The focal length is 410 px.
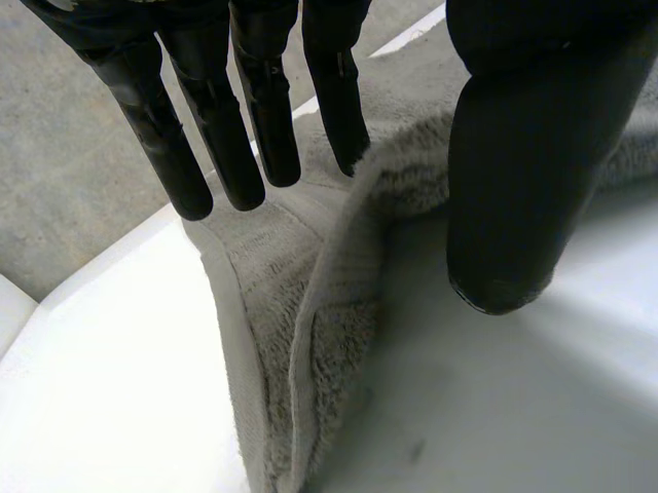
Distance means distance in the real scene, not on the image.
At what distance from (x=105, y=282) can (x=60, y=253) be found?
6.97 inches

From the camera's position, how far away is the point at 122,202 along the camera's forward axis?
600 mm

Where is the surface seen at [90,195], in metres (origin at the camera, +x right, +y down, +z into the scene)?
(-0.347, -0.079, 0.582)

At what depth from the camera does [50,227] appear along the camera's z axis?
0.576 m

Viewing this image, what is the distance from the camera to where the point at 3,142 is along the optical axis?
52.6cm

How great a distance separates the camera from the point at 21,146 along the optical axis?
1.752ft

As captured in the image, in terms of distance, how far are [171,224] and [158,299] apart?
0.172 m

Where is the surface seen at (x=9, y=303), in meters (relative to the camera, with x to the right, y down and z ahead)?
(-0.427, 0.072, 0.534)

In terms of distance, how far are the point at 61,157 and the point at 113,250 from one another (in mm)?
144

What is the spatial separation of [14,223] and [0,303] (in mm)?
114

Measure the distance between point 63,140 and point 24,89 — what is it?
7.1 cm

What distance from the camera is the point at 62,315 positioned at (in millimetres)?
461

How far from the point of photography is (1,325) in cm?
49.4

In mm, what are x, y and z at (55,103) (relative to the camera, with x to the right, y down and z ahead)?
(-367, -196, 533)

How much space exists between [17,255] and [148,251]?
0.243 meters

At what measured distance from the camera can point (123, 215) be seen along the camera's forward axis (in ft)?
1.987

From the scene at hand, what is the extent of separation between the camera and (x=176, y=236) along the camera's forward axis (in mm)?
478

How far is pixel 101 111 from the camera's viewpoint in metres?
0.554
